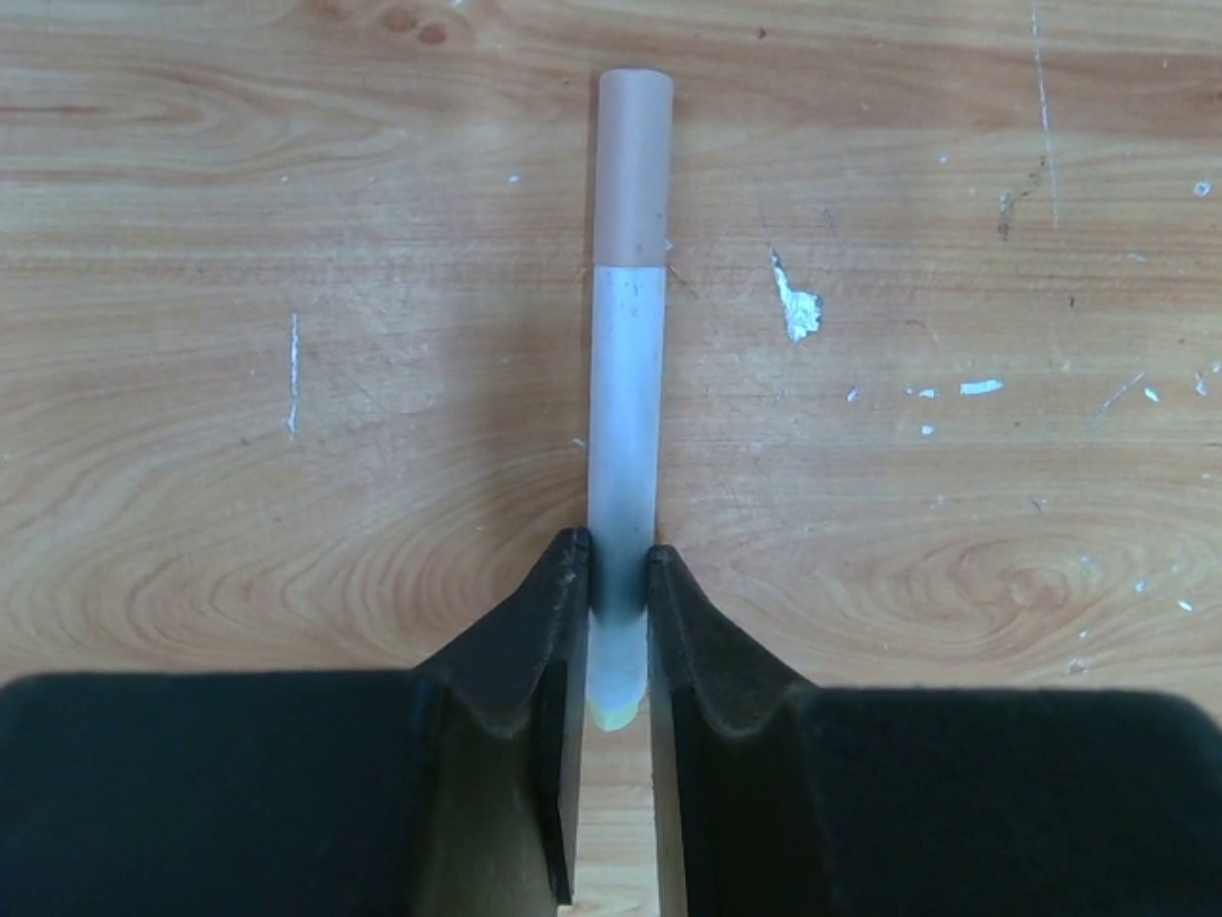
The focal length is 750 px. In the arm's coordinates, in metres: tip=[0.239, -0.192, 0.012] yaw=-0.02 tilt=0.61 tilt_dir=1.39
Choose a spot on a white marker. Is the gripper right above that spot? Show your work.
White marker: at (634, 96)
Going straight down, the gripper lands at: (619, 558)
Gap right in the image ≈ 0.001 m
Gap up in the image ≈ 0.084 m
Image right, in the arm's axes = (cos(yaw), sin(yaw)) = (cos(-0.02), sin(-0.02)) = (1.000, -0.020)
Image up, in the arm's axes = (-sin(yaw), cos(yaw)) = (0.020, 1.000)
Move = gap right · image right + gap up · image up = 0.001 · (1.000, -0.020) + 0.084 · (0.020, 1.000) = (0.003, 0.084) m
Goal = tip + move = (0.239, -0.192) + (0.003, 0.084) = (0.242, -0.108) m
Distance to move = √(0.003² + 0.084²) = 0.084 m
Lined up (within 0.02 m)? 0.084 ≥ 0.02, so no
